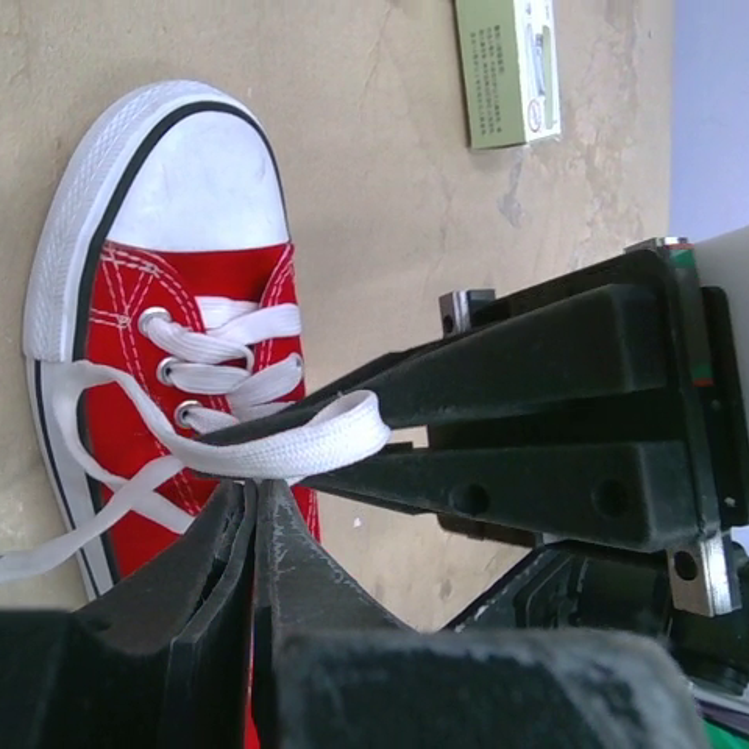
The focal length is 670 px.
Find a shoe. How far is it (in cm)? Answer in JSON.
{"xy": [159, 300], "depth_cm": 19.4}
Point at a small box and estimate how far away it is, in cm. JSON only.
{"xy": [490, 70], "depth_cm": 35.6}
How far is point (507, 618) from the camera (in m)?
0.464
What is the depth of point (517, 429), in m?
0.155
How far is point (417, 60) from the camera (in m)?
0.340
